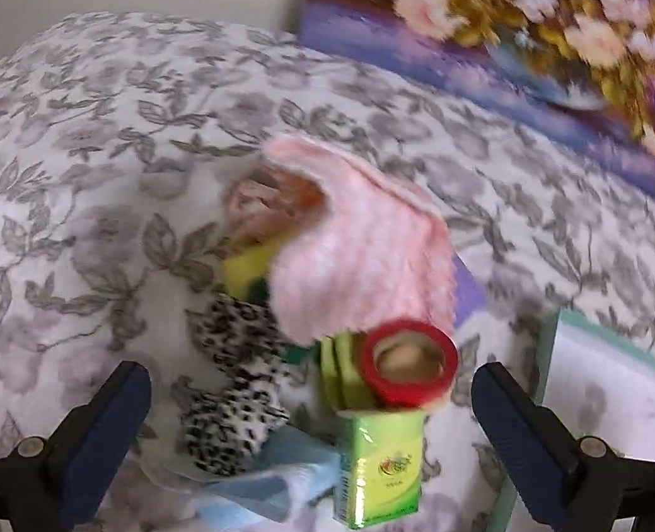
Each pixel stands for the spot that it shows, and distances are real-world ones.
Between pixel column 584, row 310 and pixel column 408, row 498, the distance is 23.1 centimetres.
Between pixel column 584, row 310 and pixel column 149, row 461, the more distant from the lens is pixel column 584, row 310.
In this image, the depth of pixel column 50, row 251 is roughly 25.6 centimetres.
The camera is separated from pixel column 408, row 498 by 18.3 centimetres.
